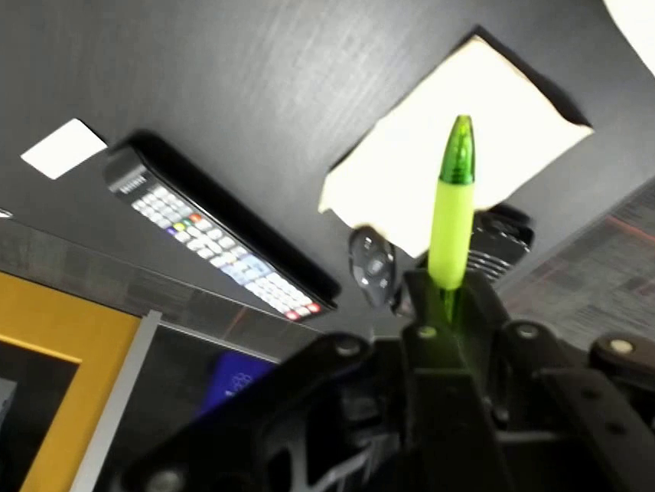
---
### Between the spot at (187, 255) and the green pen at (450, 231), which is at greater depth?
spot at (187, 255)

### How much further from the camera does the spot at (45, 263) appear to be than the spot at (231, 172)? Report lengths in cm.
167.4

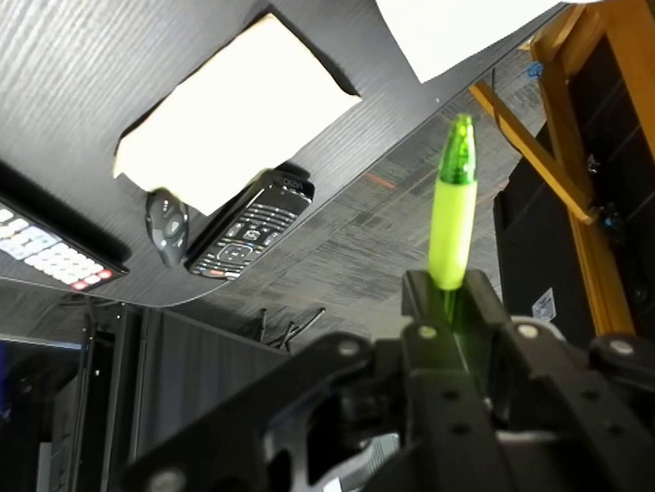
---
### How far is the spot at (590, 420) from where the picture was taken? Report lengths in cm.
9.0

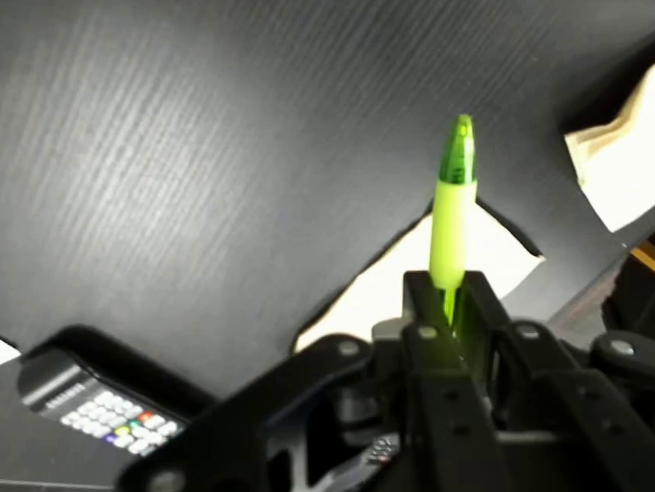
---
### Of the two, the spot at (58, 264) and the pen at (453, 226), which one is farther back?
spot at (58, 264)

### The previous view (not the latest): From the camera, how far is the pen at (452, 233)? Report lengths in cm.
15.2

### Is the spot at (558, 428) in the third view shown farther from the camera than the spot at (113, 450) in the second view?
No.

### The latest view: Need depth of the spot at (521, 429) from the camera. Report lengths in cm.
11.4

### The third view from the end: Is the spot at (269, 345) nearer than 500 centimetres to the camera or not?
Yes.

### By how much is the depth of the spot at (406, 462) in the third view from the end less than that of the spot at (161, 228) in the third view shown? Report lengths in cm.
19.7

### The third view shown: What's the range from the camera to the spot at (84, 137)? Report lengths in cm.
24.7

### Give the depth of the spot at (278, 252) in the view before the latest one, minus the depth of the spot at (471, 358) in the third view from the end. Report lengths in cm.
195.6

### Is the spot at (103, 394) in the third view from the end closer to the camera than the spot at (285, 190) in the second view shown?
No.

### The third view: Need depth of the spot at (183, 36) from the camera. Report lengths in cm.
22.7

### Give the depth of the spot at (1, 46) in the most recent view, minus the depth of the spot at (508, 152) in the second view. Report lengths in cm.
-160.5

